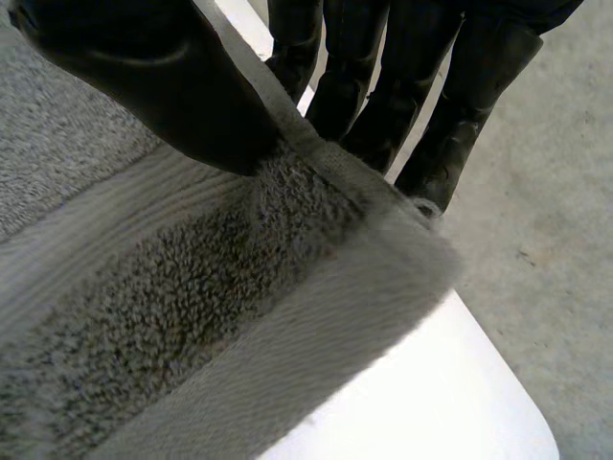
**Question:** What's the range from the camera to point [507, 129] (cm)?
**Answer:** 50

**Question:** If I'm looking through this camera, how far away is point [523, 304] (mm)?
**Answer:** 520

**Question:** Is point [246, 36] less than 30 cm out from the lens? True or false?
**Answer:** False.

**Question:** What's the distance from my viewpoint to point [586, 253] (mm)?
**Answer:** 470

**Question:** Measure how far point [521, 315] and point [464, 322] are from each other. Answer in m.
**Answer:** 0.08

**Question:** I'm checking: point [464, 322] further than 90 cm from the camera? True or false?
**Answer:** False.

